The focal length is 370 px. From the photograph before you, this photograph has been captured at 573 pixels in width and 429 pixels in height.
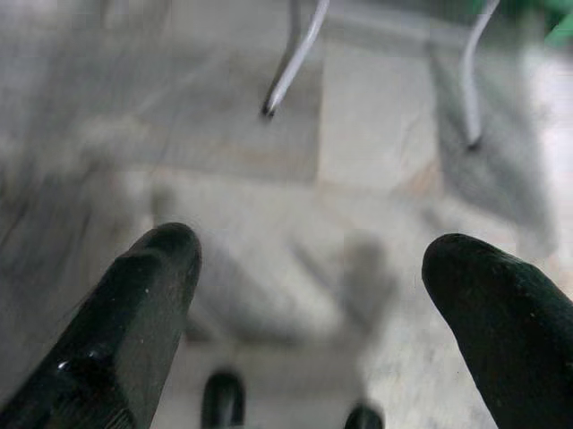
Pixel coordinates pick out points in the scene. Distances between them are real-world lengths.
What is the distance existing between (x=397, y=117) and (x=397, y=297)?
0.414 meters

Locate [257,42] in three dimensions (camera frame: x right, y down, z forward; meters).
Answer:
(-0.080, -0.401, 0.848)

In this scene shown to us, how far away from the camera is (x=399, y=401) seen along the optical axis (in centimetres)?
66.0

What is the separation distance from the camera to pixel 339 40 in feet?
2.891

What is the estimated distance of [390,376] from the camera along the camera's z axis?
670mm

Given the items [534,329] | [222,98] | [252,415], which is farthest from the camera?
[222,98]

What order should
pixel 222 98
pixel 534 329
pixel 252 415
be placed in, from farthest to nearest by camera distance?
1. pixel 222 98
2. pixel 252 415
3. pixel 534 329

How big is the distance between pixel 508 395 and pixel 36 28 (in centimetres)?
106.9

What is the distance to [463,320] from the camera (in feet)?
0.277

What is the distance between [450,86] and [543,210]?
0.378 meters

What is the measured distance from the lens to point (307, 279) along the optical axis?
0.690 metres

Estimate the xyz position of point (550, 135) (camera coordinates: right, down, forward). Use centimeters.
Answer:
(67.2, -20.5, 94.5)

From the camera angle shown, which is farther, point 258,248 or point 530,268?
point 258,248

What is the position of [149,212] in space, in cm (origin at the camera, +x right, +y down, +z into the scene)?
(-26.1, -0.3, 66.5)

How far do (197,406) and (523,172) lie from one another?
88.7cm

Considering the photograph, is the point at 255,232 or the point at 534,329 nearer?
the point at 534,329

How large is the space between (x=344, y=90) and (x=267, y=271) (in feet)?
1.498

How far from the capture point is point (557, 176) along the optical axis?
2.998 feet

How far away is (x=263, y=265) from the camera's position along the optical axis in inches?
26.73

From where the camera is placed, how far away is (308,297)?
26.81 inches

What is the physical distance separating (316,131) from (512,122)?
528mm

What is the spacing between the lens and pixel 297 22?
88.0 cm
